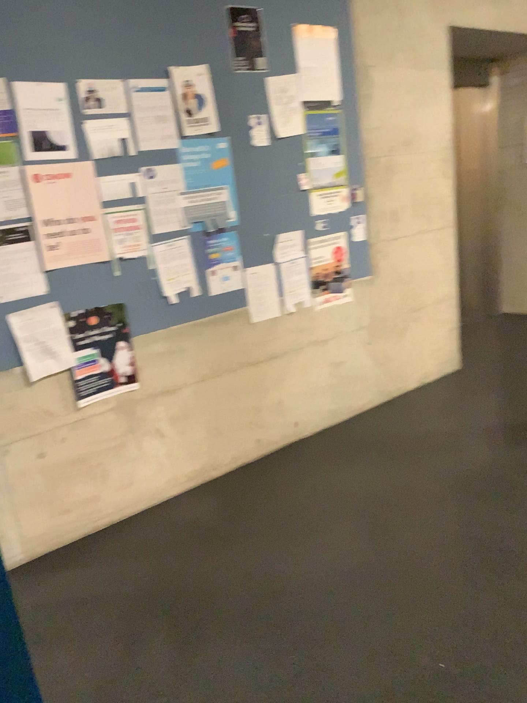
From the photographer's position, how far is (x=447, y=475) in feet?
9.30

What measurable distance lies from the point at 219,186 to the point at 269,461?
147 cm

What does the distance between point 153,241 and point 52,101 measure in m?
0.70

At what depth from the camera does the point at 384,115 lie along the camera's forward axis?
135 inches

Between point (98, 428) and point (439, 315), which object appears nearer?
point (98, 428)

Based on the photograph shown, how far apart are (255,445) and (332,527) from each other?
2.64ft

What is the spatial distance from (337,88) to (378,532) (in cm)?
231

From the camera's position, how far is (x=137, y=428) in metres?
2.79

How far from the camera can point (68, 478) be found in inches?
103

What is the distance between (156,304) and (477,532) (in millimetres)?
1711

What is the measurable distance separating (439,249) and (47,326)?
2.61m

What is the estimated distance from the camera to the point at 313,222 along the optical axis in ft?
10.6

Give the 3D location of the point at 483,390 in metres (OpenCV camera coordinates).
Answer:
(1.45, 0.30, 3.83)

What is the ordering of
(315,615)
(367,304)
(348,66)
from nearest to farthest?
(315,615) → (348,66) → (367,304)

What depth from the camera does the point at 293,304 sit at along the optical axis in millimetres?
3244

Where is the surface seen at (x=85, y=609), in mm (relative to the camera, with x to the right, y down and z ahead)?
(-662, 993, 2184)

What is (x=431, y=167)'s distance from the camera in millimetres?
3740

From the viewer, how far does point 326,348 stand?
344cm

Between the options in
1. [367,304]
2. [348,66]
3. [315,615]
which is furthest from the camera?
[367,304]

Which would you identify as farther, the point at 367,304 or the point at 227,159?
the point at 367,304

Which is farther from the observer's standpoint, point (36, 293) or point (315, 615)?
point (36, 293)

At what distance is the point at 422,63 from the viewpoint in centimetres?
356

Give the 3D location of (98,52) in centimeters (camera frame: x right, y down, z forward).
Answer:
(-68, -121, 243)
